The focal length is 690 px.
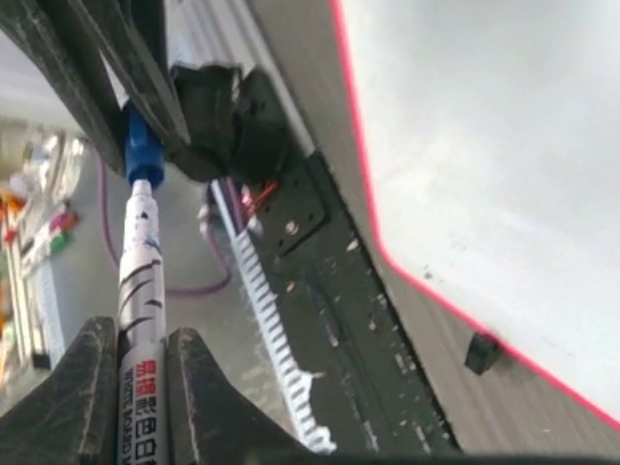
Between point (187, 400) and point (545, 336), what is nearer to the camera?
point (187, 400)

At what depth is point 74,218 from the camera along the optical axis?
931 mm

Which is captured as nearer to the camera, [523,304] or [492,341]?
[523,304]

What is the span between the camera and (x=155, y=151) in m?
0.195

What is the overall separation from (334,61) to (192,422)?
597 mm

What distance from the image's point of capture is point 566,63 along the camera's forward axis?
30.6cm

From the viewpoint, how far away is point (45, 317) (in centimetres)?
94.2

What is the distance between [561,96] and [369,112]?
0.472 ft

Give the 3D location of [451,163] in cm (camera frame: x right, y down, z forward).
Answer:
(7.5, -3.7, 40.7)

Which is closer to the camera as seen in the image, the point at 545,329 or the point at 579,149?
the point at 579,149

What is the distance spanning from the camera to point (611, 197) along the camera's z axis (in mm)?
328

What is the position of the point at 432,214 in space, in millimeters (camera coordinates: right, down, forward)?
(72, -10, 451)

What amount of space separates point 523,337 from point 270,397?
252 millimetres

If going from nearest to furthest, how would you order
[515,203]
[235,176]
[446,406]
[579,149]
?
[579,149] < [515,203] < [446,406] < [235,176]

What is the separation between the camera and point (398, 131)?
42.9 centimetres

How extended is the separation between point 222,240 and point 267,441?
63.0 centimetres

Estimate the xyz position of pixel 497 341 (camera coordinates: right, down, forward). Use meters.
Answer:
(0.116, 0.070, 0.474)

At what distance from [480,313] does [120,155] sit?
32.5cm

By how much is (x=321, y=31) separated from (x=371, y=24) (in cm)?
29.4

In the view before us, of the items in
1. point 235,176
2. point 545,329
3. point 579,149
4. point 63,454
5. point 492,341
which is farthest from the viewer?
point 235,176

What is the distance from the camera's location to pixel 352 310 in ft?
1.916

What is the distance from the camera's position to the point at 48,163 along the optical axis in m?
0.925

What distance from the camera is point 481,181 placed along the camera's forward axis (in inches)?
15.50
